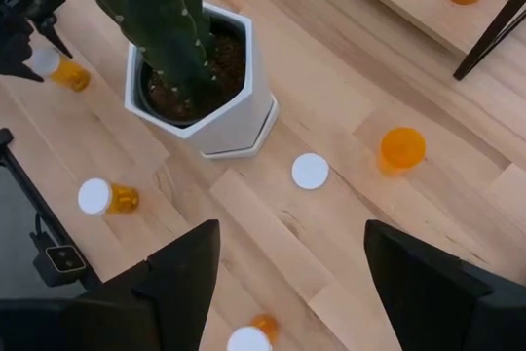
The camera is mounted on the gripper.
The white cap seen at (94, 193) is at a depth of 15 inches.
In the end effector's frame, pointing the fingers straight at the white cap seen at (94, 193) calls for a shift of 9 inches left and 4 inches down.
